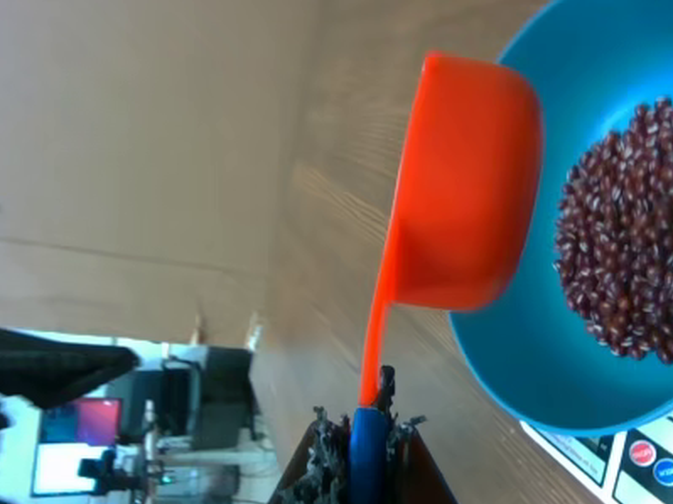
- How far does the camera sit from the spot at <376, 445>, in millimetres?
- 78 millimetres
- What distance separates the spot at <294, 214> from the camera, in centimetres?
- 93.5 centimetres
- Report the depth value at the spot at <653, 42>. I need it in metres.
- 0.212 metres
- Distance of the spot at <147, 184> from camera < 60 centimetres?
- no
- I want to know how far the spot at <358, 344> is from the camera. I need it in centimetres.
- 60.7 centimetres
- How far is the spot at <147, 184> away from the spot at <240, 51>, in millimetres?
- 268 millimetres
